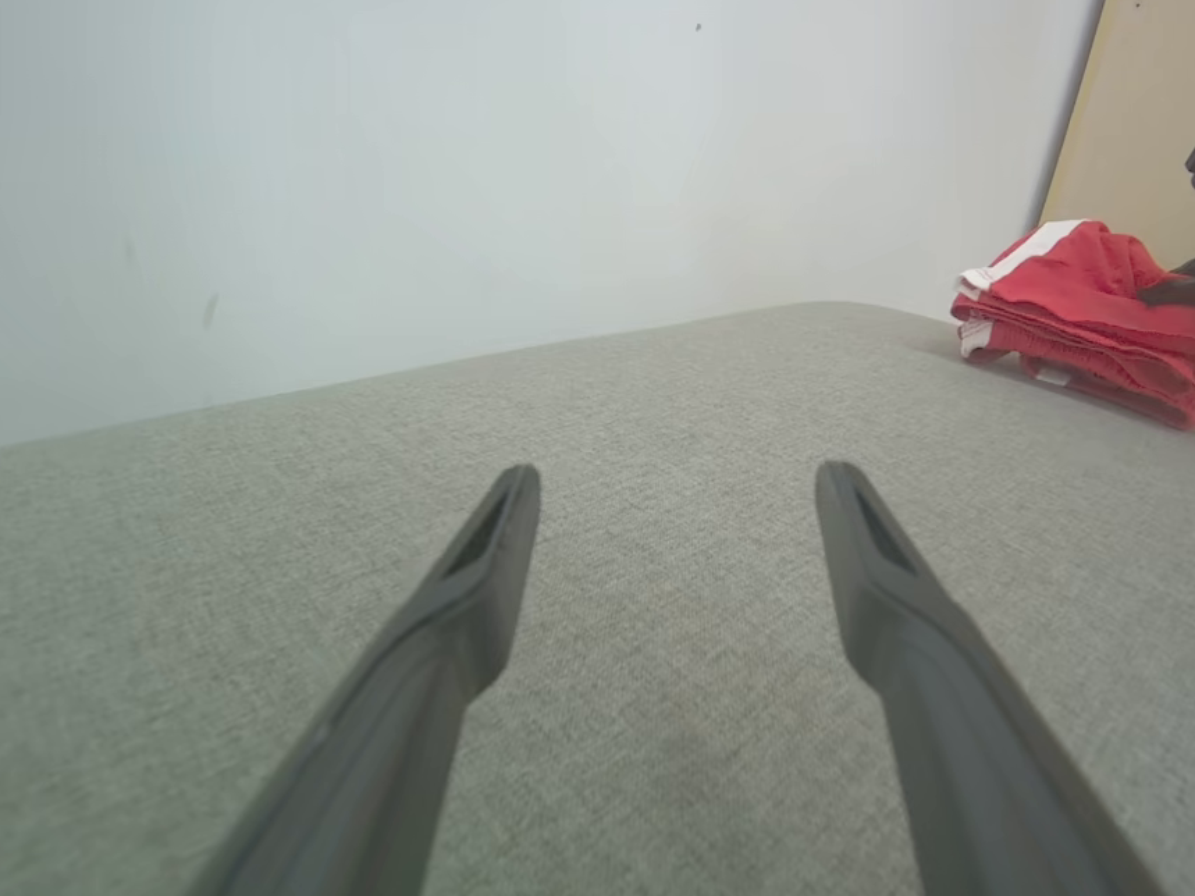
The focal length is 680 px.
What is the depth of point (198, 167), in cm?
37.4
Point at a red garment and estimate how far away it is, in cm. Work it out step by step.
Position in the image: (1049, 308)
Edge pixels: (1097, 395), (1144, 248)
Size in the image = sqrt((1144 - 1097)**2 + (395 - 248)**2) = 154 px
Physical size ~ 9.1 cm
Distance = focal length * physical size / size in the image = 680 * 9.1 / 154 = 40.2 cm
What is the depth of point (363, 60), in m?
0.413
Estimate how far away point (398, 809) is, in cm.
6.5
